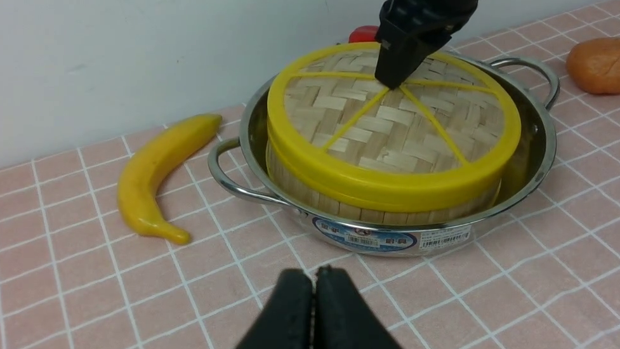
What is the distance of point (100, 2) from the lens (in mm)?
540

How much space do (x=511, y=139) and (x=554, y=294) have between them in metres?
0.125

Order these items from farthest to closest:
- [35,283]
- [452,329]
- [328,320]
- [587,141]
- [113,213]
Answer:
[587,141] > [113,213] > [35,283] > [452,329] > [328,320]

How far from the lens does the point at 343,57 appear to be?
1.723ft

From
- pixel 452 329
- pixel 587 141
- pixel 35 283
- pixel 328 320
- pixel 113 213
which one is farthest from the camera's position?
pixel 587 141

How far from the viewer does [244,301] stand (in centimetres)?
45.8

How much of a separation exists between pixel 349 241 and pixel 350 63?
0.540 feet

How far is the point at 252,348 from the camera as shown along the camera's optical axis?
0.276ft

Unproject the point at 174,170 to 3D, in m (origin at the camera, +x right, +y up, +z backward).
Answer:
(-0.137, 0.004, -0.580)

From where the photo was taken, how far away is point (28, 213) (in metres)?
0.545

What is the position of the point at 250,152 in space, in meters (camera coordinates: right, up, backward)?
(-0.051, 0.019, -0.487)

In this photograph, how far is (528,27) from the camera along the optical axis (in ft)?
2.580

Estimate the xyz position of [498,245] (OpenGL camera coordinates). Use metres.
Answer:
(0.160, -0.061, -0.493)

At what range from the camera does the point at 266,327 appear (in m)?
0.090

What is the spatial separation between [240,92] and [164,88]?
9.0cm

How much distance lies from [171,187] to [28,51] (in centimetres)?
18.5

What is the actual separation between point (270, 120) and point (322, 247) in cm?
11.9

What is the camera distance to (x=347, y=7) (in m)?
0.655

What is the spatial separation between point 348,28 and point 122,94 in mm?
268

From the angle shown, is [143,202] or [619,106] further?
[619,106]

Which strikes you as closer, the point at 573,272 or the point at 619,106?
the point at 573,272

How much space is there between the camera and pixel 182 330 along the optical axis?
17.31 inches

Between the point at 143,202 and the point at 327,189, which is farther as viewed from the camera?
the point at 143,202
